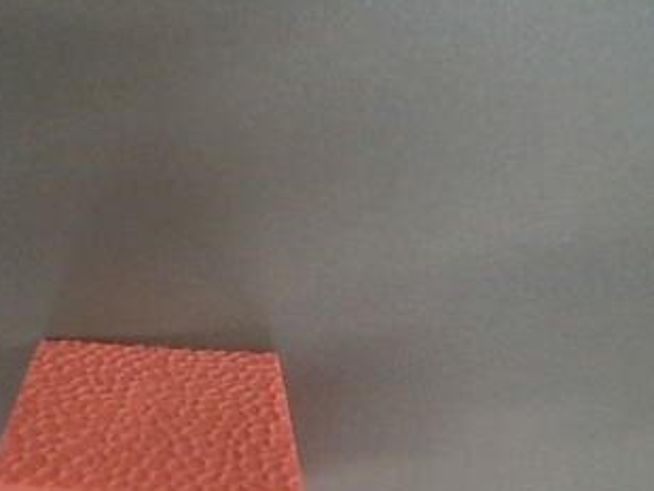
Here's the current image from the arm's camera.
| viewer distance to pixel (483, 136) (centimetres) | 19.5 |
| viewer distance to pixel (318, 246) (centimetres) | 19.9 |
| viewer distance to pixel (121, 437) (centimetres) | 16.6 |
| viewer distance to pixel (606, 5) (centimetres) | 18.8 |
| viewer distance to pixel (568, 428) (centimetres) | 22.8 |
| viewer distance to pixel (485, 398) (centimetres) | 22.1 |
